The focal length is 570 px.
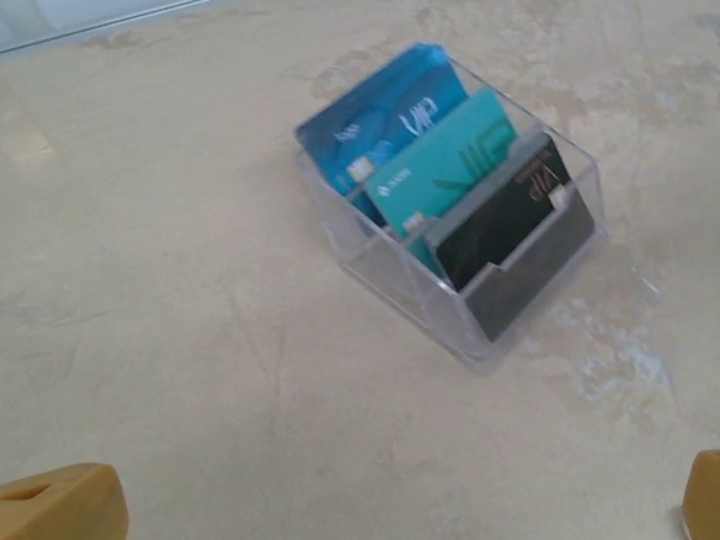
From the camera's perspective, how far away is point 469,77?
0.371 metres

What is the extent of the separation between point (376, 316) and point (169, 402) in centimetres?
10.5

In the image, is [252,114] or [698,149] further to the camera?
[252,114]

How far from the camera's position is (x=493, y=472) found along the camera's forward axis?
23.1 cm

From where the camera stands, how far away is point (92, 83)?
423 millimetres

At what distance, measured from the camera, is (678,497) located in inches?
8.49

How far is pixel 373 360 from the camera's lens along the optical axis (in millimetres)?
267

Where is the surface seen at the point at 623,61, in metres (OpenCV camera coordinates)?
(0.176, -0.139, 0.368)

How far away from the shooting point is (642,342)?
25.5 centimetres

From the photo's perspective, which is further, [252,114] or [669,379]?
[252,114]

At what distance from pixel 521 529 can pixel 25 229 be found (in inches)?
12.48

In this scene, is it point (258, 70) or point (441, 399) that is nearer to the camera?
point (441, 399)

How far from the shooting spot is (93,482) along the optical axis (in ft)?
0.293

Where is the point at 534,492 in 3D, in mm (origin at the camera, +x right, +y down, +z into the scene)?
(71, 90, 225)

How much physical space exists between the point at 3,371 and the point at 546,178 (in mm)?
283

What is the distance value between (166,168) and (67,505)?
305 mm

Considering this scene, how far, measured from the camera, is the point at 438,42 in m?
0.403

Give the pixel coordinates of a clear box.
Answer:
[517, 300]
